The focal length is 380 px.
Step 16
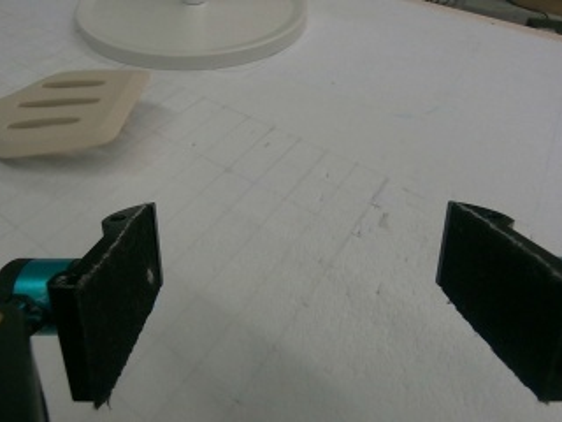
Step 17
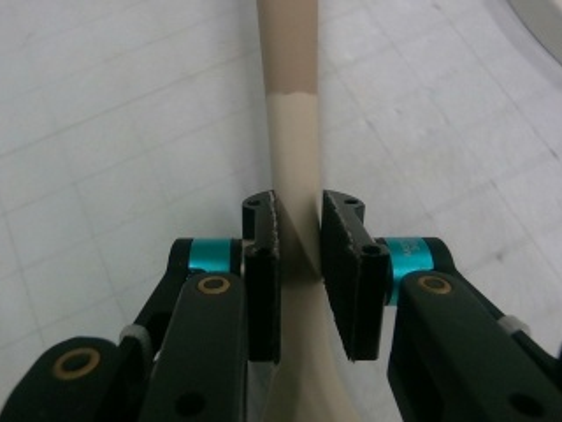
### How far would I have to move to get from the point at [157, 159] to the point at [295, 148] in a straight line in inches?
About 2.0 inches.

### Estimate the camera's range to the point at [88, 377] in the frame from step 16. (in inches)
The depth is 2.5 inches.

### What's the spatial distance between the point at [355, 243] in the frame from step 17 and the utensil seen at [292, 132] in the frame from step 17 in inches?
approx 1.5 inches

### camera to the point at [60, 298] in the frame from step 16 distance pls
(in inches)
Close to 2.4 inches.

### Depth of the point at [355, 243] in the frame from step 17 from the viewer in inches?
It's 2.9 inches away.

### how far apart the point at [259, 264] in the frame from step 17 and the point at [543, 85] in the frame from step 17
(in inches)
Best guess: 5.0 inches.

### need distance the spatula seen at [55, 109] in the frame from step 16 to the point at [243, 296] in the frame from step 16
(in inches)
About 7.0 inches apart.

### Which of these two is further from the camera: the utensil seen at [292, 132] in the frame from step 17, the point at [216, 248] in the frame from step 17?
The utensil seen at [292, 132] in the frame from step 17 is deeper.

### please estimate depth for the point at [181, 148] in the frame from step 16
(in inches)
It's 8.9 inches away.

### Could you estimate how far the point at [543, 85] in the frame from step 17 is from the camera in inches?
About 5.3 inches.

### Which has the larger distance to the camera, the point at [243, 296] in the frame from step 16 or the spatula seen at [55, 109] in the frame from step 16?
The spatula seen at [55, 109] in the frame from step 16 is further away.

